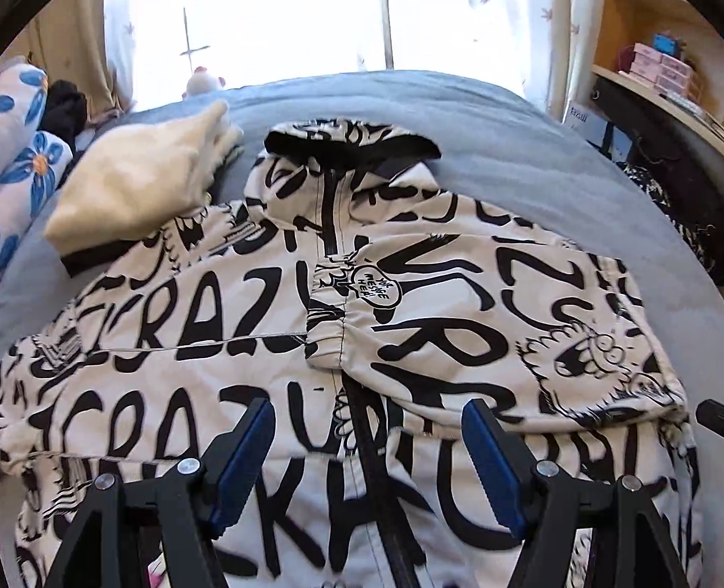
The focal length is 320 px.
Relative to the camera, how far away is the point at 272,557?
0.452ft

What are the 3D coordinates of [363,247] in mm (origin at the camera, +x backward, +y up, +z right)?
(-307, 46, 1)

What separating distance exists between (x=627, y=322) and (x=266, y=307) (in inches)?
14.77

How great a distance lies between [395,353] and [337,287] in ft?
0.269

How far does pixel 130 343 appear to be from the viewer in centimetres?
24.2

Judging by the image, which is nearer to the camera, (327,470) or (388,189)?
(327,470)

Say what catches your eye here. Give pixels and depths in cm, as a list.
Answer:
- cream folded cloth (136,179): 32.5 cm
- hooded jacket (315,344): 23.8 cm

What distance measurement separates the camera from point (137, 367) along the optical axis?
226mm

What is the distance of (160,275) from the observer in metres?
0.301

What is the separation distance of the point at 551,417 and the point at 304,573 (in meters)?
0.202

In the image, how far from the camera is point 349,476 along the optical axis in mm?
181

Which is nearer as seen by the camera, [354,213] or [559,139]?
[354,213]

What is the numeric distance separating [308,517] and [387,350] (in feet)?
0.433

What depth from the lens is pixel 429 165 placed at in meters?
0.453

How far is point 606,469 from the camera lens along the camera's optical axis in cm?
16.0

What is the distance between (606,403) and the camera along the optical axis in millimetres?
196

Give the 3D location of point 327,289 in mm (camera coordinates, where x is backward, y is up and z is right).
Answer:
(-273, 4, -30)

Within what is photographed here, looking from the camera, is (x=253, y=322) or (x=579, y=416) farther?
(x=253, y=322)
